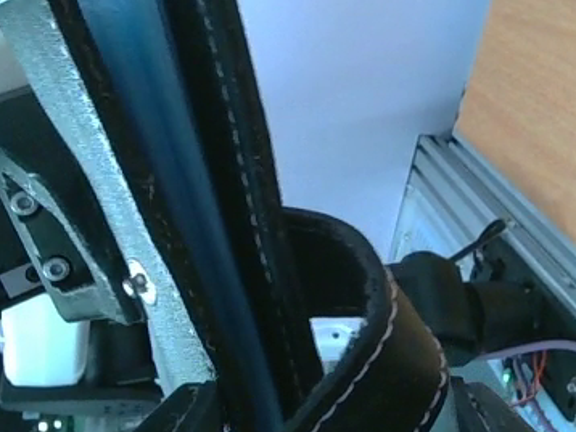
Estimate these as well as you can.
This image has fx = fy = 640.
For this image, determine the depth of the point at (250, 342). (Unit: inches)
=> 3.7 inches
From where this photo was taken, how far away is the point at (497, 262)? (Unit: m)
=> 0.614 meters
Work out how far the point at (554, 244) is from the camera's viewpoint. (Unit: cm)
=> 55.0 centimeters
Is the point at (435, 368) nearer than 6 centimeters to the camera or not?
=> no
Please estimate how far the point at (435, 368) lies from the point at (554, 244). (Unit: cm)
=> 49.8 centimeters
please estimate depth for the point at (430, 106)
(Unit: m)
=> 0.790 meters
